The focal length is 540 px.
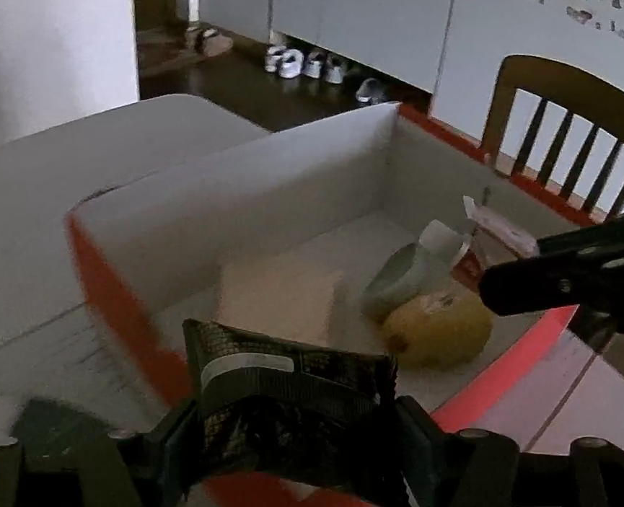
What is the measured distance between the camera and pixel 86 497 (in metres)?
0.08

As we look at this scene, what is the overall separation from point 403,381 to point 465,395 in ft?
0.38

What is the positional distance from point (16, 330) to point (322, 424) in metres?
0.30

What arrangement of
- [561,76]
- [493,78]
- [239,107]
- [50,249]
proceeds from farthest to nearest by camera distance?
[239,107] → [493,78] → [561,76] → [50,249]

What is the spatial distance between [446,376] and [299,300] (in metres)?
0.11

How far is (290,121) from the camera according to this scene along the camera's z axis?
2203mm

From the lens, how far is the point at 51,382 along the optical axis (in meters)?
0.31

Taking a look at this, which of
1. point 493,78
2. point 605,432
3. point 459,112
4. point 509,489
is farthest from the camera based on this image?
point 459,112

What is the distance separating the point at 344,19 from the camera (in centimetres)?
220.3

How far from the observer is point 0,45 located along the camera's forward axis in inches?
39.63

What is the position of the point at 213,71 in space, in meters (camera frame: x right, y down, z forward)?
(-0.484, -0.903, 2.544)

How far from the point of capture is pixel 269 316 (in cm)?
31.5

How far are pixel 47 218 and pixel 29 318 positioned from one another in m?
0.12

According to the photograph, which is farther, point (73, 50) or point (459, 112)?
point (459, 112)

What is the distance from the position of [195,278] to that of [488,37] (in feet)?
5.82

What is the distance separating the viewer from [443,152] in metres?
0.40

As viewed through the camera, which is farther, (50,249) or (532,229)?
(50,249)

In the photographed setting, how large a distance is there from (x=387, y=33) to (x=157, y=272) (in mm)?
2016

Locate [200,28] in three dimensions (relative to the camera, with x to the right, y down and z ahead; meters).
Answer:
(-0.603, -1.245, 2.757)

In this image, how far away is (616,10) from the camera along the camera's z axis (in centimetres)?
139.7

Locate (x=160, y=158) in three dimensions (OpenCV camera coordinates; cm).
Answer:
(-15.1, -9.7, 52.3)

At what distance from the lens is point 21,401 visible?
300mm

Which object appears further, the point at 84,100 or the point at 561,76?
the point at 84,100
